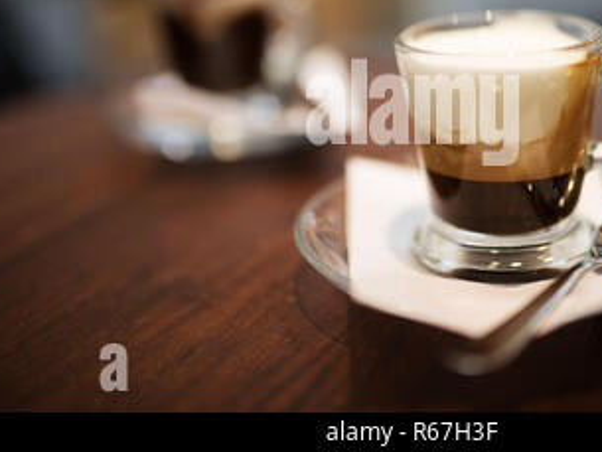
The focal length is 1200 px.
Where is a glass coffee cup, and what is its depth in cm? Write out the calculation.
Location: (514, 133)
Edge pixels: (492, 271), (531, 10)
Size in the image = √((531 − 492)² + (271 − 10)²) = 264 px
Real size ≈ 7.9 cm
Depth = focal length × real size ÷ size in the image = 1200 × 7.9 ÷ 264 = 35.9 cm
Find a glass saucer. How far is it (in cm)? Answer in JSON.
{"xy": [334, 239], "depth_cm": 36.0}
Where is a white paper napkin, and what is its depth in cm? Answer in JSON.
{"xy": [468, 301], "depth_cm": 32.5}
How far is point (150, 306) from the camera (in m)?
0.34
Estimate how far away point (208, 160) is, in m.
0.45
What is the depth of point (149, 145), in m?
0.46
